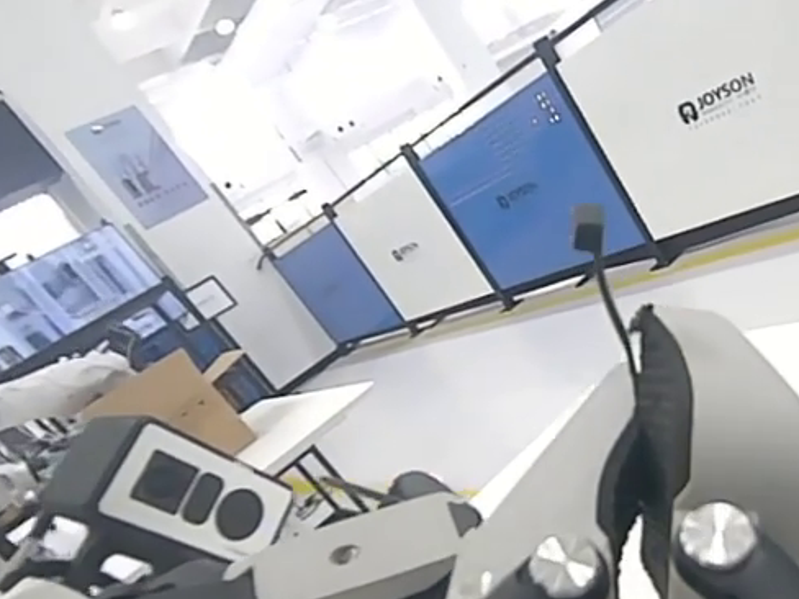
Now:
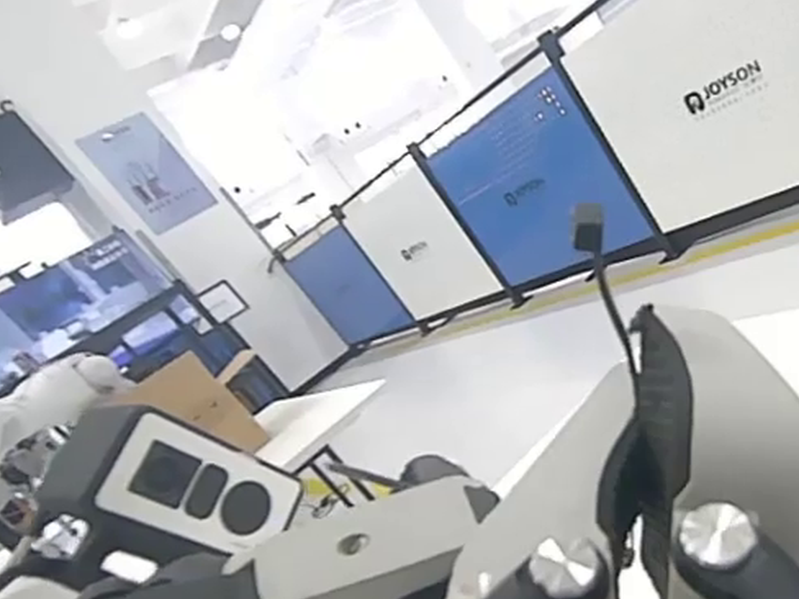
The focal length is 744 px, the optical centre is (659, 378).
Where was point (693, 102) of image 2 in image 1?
[687, 111]
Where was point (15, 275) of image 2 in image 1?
[0, 266]
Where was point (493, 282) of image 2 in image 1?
[484, 284]
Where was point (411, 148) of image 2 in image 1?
[405, 148]
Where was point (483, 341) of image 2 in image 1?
[473, 344]
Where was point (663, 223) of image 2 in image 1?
[655, 231]
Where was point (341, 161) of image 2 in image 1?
[334, 159]
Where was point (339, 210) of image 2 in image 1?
[331, 208]
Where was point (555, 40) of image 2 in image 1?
[552, 45]
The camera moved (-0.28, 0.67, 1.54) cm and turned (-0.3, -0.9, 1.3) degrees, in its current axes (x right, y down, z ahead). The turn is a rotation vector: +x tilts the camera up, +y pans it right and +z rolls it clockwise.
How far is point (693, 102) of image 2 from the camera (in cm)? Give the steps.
Same point in image 1: (687, 111)
Lens distortion: small
With the camera's turn undone = (687, 111) rotated by (0.3, 0.9, -1.3) degrees = (693, 106)
Parallax in y = 106 - 102 = 4 px, too small to triangulate
Depth ≈ 282.9 cm
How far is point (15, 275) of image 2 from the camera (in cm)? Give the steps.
Same point in image 1: (0, 266)
Lens distortion: too large to triangulate
Depth ≈ 429.4 cm
